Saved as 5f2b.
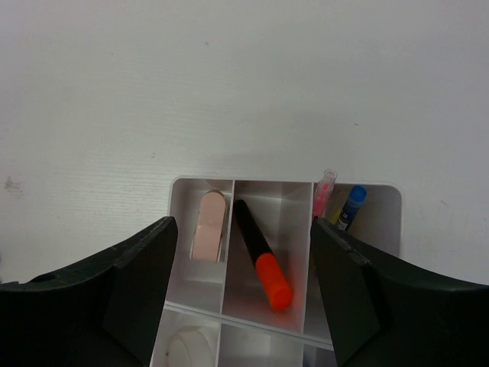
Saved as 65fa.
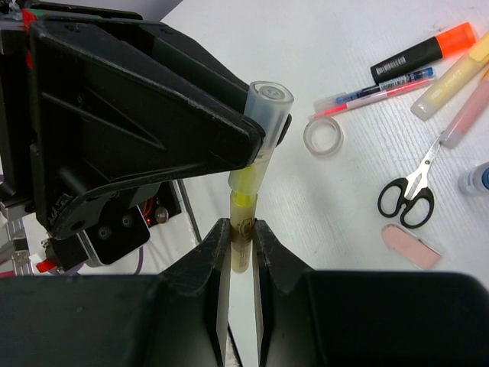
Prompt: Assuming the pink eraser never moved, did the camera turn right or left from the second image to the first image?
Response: Right.

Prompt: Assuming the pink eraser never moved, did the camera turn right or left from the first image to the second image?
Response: Left.

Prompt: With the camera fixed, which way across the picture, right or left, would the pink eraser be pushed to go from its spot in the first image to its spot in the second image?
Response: Right.

